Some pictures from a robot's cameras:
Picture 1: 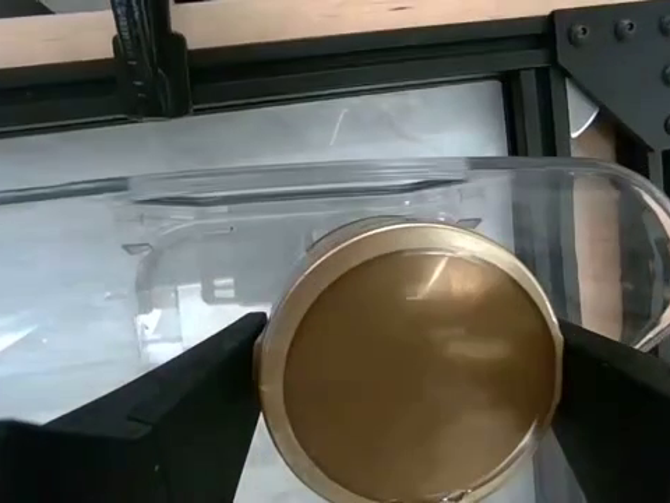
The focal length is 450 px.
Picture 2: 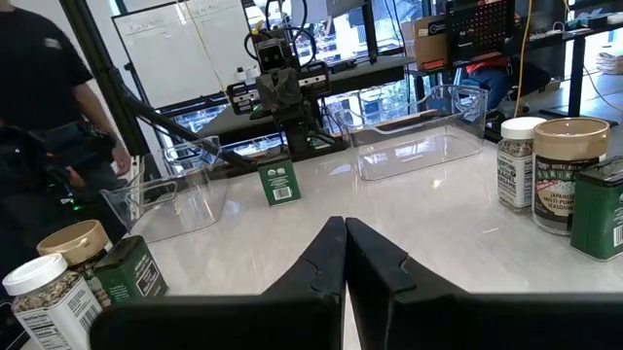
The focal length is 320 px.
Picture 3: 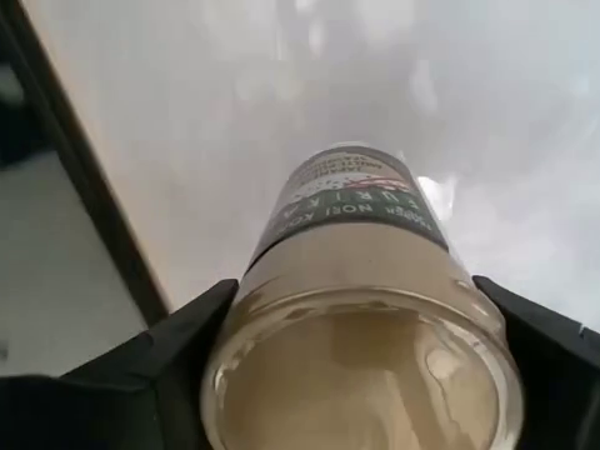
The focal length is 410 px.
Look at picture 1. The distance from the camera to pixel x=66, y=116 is 18 centimeters.
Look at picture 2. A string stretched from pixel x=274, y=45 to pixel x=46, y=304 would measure 47 centimeters.
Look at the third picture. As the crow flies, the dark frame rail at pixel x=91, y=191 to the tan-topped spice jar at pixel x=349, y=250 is 19 centimeters.
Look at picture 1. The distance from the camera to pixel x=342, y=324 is 8 centimeters.
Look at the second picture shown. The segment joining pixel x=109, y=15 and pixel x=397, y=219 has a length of 426 centimeters.
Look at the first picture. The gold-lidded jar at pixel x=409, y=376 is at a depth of 8 centimeters.
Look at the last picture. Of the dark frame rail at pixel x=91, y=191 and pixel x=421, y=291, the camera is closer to pixel x=421, y=291.
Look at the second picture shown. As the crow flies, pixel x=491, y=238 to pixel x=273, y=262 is 25 centimeters.
